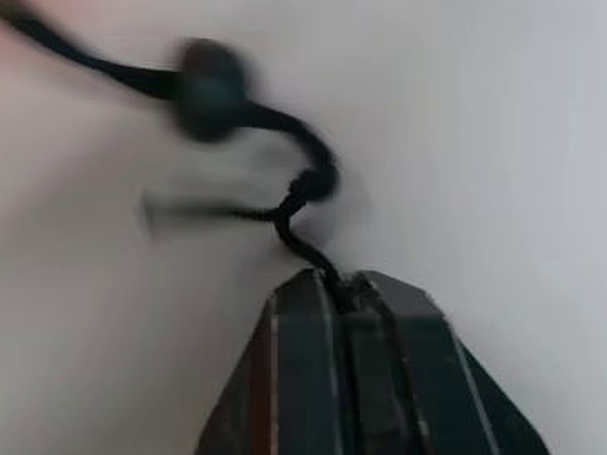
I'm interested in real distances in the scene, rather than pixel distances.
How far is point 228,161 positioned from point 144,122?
1.5 cm

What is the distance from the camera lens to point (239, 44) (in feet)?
0.39

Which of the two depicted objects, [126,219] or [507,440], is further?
[126,219]

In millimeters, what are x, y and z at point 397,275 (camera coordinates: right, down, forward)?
(15, 8, 109)

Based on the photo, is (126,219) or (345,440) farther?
(126,219)

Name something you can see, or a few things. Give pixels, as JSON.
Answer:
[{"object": "cord", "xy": [231, 117]}]

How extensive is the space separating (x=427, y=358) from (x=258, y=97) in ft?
0.21

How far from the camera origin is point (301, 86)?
0.12m

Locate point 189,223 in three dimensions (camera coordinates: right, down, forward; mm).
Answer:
(-18, -1, 106)

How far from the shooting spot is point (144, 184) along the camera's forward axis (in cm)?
10.6

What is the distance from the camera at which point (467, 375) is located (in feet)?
0.22

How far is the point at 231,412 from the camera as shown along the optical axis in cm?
6.5

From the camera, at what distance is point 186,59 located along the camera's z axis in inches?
4.39

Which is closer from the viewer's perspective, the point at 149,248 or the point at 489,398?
the point at 489,398

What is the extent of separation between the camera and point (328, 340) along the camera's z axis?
6.9 cm

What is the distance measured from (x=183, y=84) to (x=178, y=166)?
0.046 feet

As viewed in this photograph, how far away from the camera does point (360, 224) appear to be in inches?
4.33

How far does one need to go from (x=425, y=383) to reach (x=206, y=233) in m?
0.05
